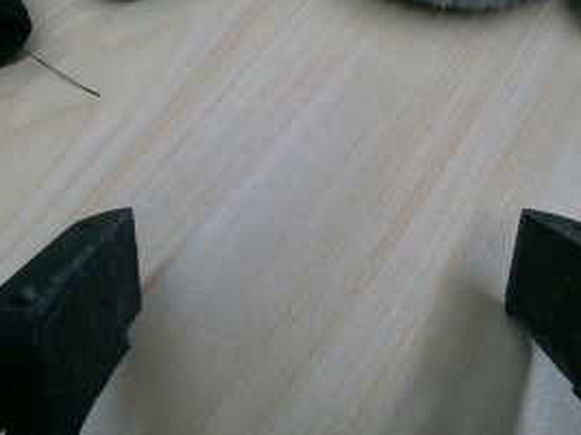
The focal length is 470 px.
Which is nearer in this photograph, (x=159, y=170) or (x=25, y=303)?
(x=25, y=303)

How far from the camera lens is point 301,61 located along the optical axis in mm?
137

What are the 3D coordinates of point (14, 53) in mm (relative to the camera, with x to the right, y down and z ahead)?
(-79, -47, 131)

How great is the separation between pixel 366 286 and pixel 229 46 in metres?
0.08

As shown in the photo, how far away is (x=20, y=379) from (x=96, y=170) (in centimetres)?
6.9

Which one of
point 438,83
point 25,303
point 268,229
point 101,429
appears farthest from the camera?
point 438,83

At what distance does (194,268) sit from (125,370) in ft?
0.09

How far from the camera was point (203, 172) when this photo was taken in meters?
0.12

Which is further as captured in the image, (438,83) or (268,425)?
(438,83)

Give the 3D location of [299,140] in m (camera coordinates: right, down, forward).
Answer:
(0.002, -0.021, 0.125)

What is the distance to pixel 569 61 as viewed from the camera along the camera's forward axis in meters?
0.14

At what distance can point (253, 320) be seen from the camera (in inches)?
4.09

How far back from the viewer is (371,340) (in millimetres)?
102

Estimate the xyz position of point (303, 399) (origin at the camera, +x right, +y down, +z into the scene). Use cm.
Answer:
(0.3, 3.7, 9.7)

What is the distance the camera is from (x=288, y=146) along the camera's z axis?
124 mm

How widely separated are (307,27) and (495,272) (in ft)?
0.29

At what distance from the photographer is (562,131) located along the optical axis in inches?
5.03

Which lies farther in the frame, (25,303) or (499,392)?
(499,392)

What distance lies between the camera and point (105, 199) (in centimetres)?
11.6

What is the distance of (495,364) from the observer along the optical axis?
101mm

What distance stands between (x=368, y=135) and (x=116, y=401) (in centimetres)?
8.7

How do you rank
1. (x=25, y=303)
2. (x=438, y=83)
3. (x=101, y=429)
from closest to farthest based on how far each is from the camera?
(x=25, y=303) < (x=101, y=429) < (x=438, y=83)

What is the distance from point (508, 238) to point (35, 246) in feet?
0.37
